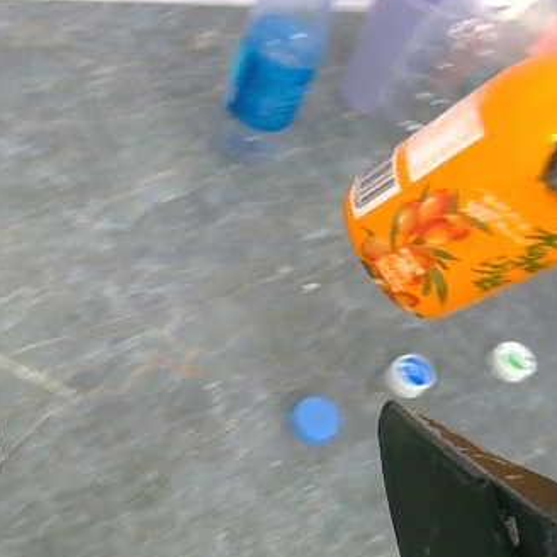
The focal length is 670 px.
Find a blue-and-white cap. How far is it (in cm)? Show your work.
Location: (410, 376)
Opposite edges: (393, 393), (427, 359)
Size in pixels = sqrt((427 - 393)^2 + (393 - 359)^2) = 48 px
Actual size ≈ 3.7 cm
Depth = focal length * actual size / size in pixels = 670 * 3.7 / 48 = 51.6 cm
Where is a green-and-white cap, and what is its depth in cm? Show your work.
Location: (511, 364)
Opposite edges: (489, 362), (535, 362)
Size in pixels = 535 - 489 = 46 px
Actual size ≈ 3.7 cm
Depth = focal length * actual size / size in pixels = 670 * 3.7 / 46 = 53.9 cm
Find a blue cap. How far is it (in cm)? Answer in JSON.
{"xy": [316, 420], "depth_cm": 46.1}
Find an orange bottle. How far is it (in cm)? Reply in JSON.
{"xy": [483, 185], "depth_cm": 20.3}
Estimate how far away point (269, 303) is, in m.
0.51
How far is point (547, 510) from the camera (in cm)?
8.8
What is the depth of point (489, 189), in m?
0.20
